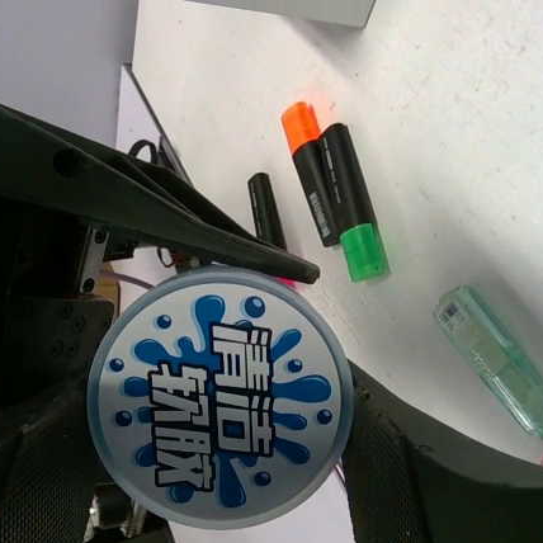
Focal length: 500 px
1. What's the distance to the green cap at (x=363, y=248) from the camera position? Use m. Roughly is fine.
About 0.32m
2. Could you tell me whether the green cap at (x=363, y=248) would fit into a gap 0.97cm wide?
No
